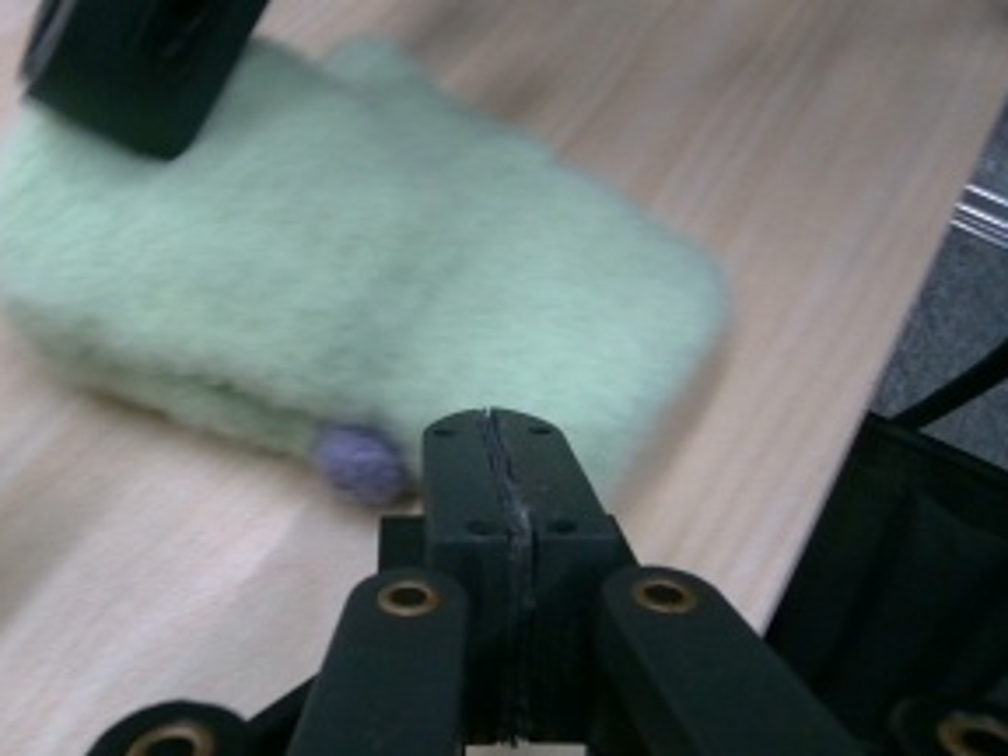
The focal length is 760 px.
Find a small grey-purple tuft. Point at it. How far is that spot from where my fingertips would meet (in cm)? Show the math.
Where the fingertips would meet: at (492, 470), depth ≈ 11.4 cm
Small grey-purple tuft: at (362, 460), depth ≈ 11.2 cm
Forward = object depth - fingertip depth = 11.2 - 11.4 = -0.2 cm
Right of the fingertips ≈ -1.9 cm
Down from the fingertips ≈ -0.2 cm
Total distance = √(forward² + right² + down²) = √((-0.2)² + (-1.9)² + (-0.2)²) = 1.9 cm
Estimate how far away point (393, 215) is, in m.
0.115
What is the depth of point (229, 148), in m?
0.115
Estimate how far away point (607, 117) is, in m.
0.162
